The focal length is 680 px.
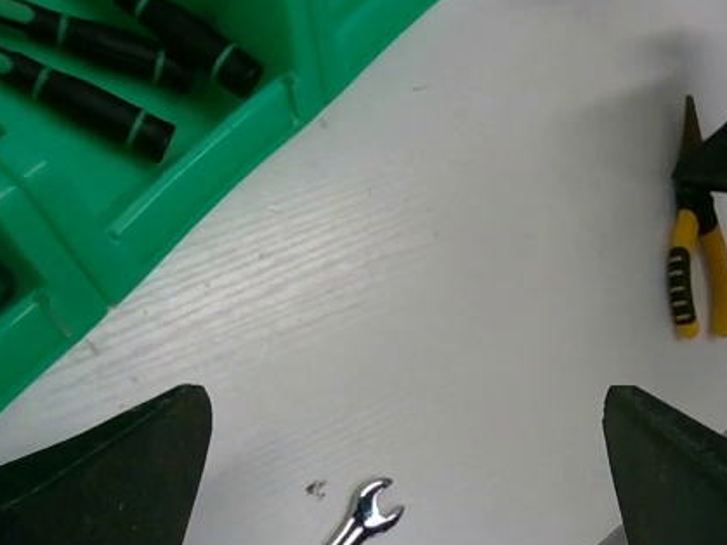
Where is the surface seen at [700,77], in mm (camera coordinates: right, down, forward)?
(244, -142, 479)

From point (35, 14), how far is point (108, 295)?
0.361 ft

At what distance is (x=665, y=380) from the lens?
41.2 cm

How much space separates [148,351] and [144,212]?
6.4cm

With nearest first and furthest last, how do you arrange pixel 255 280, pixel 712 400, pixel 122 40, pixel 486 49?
pixel 122 40 → pixel 255 280 → pixel 486 49 → pixel 712 400

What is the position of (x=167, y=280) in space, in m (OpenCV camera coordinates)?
(-0.079, 0.004, 0.286)

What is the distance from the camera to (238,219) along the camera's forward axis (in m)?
0.304

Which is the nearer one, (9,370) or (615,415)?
(615,415)

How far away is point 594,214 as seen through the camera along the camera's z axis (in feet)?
1.332

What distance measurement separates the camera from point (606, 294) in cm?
40.0

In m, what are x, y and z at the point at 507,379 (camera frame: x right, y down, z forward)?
(0.077, 0.057, 0.357)

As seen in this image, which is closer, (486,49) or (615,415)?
(615,415)

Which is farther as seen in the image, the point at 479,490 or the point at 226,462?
the point at 479,490

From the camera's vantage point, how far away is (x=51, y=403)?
0.851 feet

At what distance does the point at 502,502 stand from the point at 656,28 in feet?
1.121

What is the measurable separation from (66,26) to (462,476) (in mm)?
260

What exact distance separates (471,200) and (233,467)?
7.20 inches

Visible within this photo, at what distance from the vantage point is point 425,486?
324mm

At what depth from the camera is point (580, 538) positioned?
1.189 feet

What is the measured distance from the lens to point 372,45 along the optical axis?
31.3cm

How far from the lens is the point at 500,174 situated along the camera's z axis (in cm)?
37.7

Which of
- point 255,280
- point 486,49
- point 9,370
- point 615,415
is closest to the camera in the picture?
point 615,415

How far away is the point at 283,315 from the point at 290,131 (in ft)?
0.260
